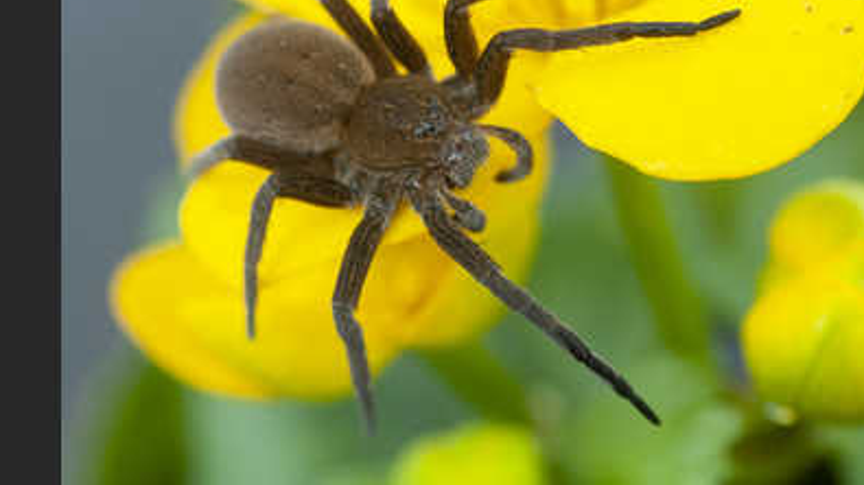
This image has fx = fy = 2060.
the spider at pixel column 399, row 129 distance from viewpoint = 0.113 metres
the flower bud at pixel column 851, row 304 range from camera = 0.094 metres
